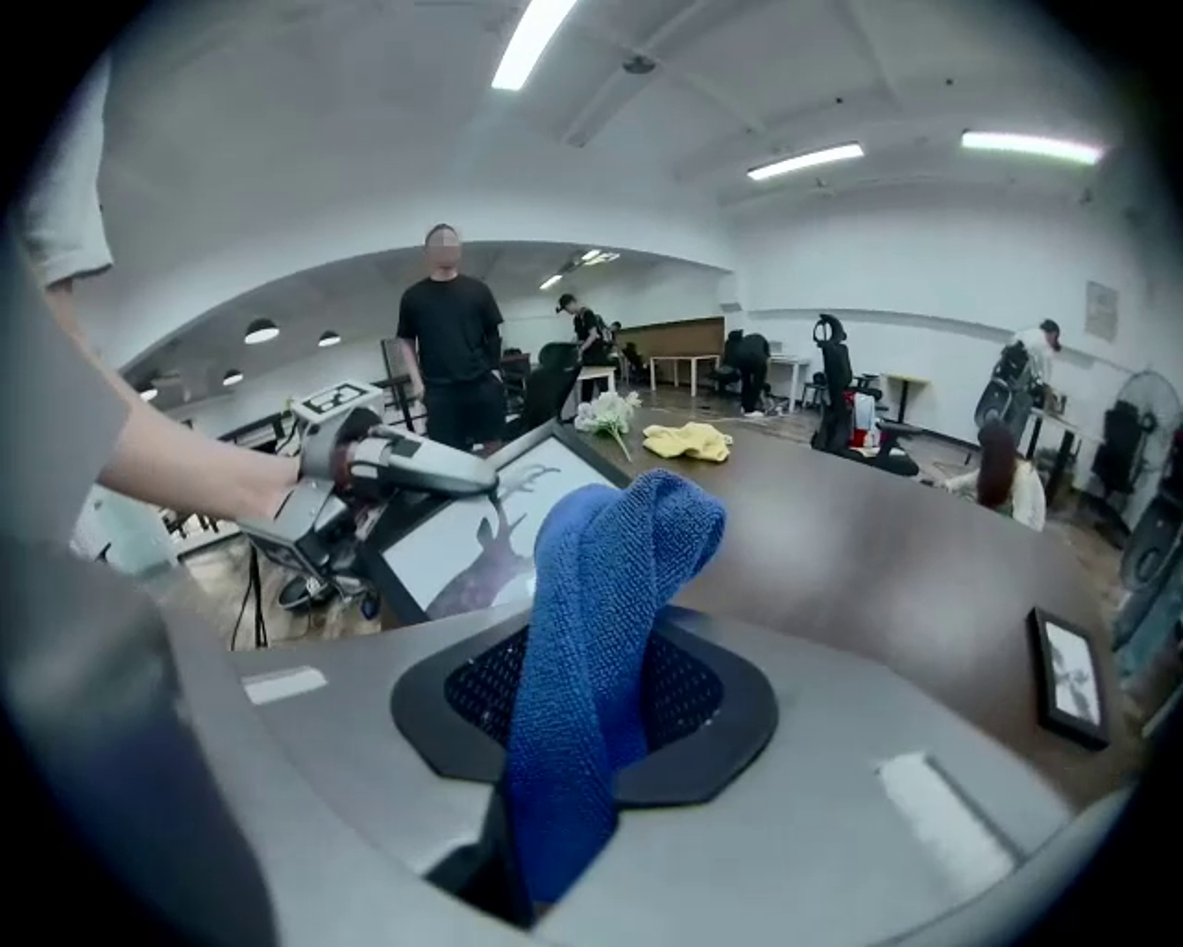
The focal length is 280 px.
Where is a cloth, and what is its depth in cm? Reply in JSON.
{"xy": [699, 442], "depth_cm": 53.5}
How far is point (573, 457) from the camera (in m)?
0.24
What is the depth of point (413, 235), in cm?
175.3
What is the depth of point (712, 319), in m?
4.14
